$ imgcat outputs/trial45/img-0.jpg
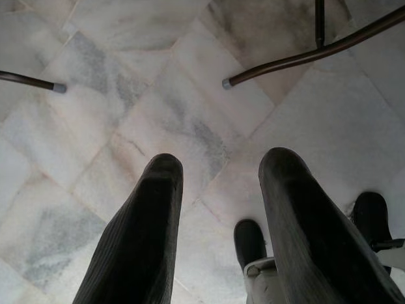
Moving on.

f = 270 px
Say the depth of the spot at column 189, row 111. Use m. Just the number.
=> 0.680
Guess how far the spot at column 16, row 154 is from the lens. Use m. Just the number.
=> 0.716
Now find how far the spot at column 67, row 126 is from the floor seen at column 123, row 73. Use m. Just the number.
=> 0.208
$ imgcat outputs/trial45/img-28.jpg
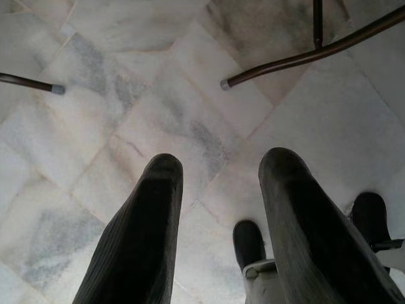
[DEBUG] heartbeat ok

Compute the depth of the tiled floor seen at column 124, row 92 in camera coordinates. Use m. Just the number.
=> 0.699
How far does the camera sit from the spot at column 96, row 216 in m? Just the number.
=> 0.680
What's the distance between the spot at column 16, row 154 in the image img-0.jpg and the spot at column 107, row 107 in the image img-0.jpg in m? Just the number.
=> 0.283
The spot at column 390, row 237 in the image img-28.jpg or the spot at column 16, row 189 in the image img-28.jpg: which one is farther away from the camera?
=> spot at column 16, row 189 in the image img-28.jpg
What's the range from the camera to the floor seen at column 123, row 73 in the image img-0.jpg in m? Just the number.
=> 0.703
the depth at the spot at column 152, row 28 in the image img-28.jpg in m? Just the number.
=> 0.705
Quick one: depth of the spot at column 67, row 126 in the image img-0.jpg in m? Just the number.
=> 0.708
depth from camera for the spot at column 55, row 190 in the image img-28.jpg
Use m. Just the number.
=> 0.695
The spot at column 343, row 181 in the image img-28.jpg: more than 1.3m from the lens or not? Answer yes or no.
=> no
